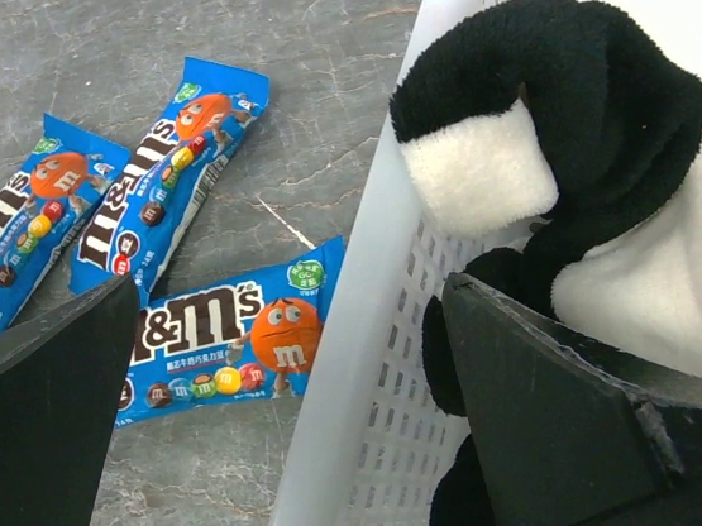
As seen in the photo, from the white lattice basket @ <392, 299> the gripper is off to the left.
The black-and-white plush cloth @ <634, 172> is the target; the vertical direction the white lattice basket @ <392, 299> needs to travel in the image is up.
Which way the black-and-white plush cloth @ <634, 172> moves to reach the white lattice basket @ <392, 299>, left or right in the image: left.
